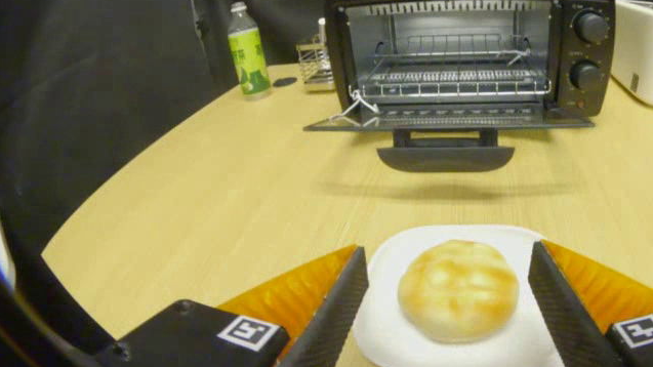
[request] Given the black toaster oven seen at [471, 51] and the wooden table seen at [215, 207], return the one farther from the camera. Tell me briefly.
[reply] The black toaster oven is further.
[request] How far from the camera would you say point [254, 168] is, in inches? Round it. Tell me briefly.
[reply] Its depth is about 17 inches.
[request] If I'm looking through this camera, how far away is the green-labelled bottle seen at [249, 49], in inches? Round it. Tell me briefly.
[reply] 23 inches or so.
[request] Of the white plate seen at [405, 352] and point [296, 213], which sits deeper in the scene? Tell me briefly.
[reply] That would be point [296, 213].
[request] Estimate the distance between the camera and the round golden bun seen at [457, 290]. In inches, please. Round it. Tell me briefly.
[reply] Around 7 inches.
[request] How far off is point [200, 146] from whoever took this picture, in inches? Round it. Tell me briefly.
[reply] Approximately 21 inches.
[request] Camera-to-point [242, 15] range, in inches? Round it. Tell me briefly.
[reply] That's 22 inches.
